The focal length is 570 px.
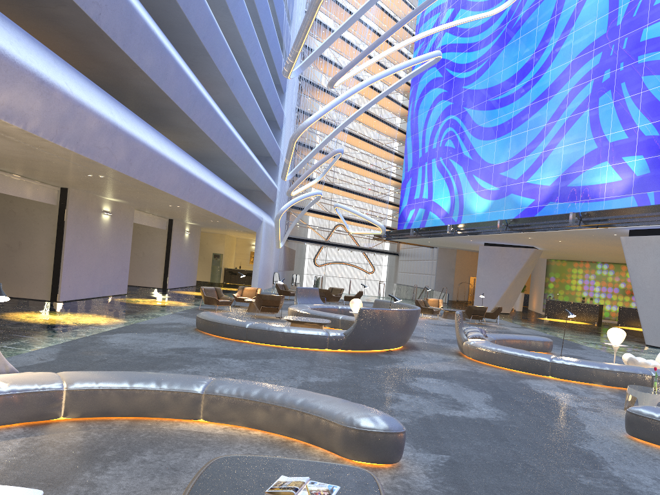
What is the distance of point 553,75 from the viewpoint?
2642 centimetres

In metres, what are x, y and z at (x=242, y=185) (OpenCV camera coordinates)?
(-5.89, -5.47, 38.55)

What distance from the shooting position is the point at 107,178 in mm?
14107

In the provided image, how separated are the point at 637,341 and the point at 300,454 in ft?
69.5

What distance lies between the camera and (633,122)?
21.6 m

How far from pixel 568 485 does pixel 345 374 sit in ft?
16.0

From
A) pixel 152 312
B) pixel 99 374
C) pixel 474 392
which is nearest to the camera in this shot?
pixel 99 374

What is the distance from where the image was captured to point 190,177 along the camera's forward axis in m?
17.2

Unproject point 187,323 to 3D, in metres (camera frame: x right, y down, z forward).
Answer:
(-3.69, 1.45, 14.76)

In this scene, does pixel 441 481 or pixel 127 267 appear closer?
pixel 441 481

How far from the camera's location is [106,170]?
496 inches

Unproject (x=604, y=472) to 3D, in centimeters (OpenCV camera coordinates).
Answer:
(272, 203, 565)

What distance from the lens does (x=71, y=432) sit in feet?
17.6

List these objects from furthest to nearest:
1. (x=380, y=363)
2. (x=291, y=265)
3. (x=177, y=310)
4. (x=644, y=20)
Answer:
(x=291, y=265)
(x=644, y=20)
(x=177, y=310)
(x=380, y=363)

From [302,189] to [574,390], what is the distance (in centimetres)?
2405

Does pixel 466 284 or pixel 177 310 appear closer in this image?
pixel 177 310

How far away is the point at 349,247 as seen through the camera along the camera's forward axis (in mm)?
53532

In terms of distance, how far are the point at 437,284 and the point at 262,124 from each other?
22710mm

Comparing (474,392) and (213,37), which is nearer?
(474,392)

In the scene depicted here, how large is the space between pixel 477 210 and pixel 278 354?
23.4m

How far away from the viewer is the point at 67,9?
12.1 metres

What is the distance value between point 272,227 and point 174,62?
23423mm

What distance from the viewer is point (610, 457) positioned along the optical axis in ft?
20.2
